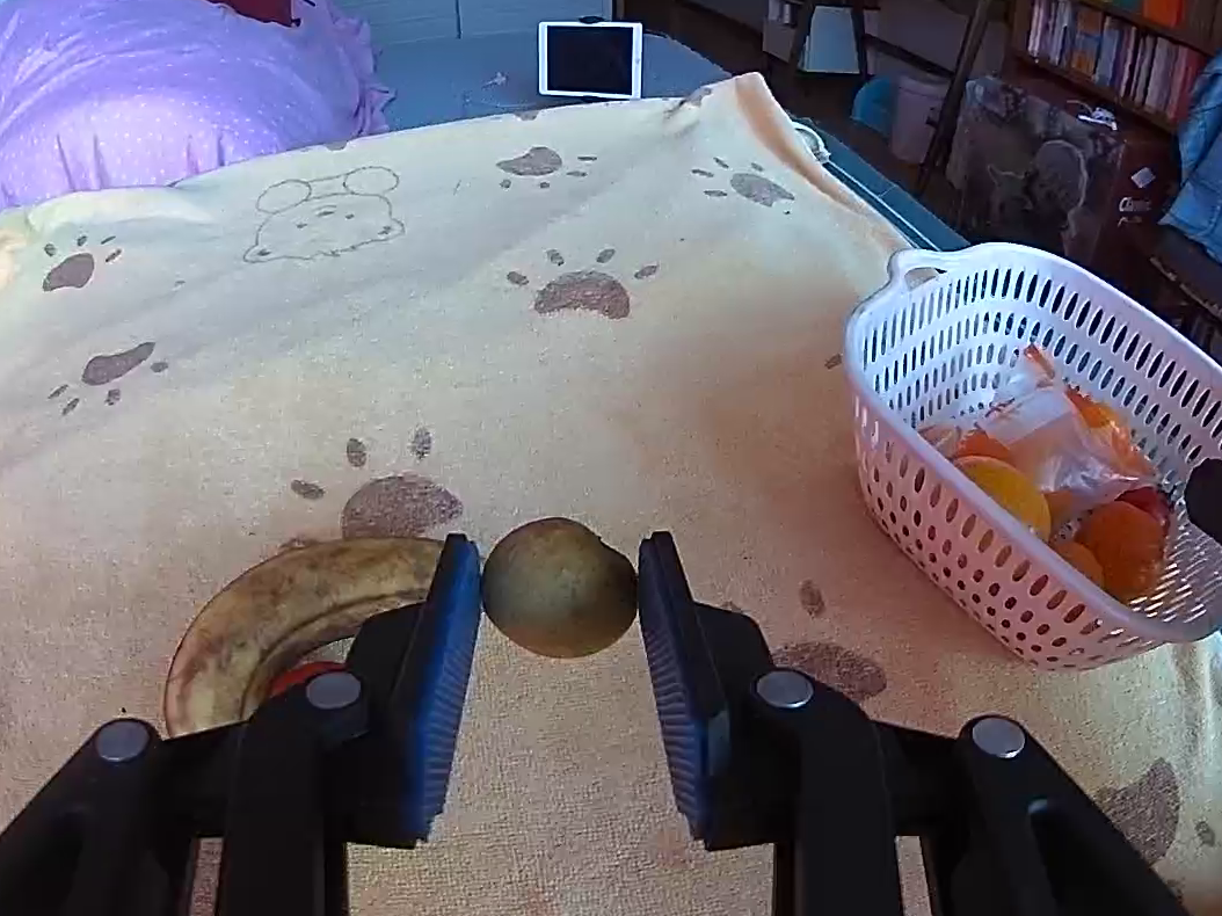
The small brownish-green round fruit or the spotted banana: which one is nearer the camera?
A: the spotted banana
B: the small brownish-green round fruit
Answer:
B
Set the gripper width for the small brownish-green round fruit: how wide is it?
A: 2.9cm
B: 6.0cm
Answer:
A
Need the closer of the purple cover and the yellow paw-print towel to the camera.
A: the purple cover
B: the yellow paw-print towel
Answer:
B
